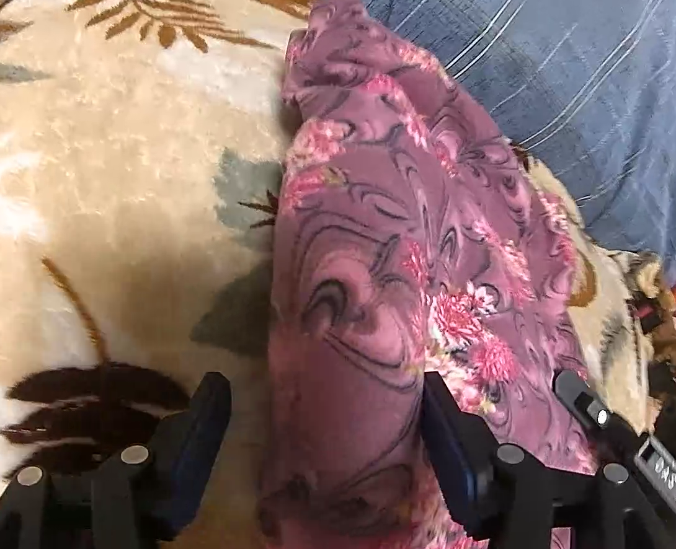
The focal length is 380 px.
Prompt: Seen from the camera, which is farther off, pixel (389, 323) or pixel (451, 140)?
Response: Pixel (451, 140).

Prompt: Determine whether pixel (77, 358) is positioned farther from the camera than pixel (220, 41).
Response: No.

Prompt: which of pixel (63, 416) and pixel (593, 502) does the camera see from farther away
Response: Pixel (63, 416).

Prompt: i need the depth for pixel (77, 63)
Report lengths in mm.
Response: Approx. 133 mm.

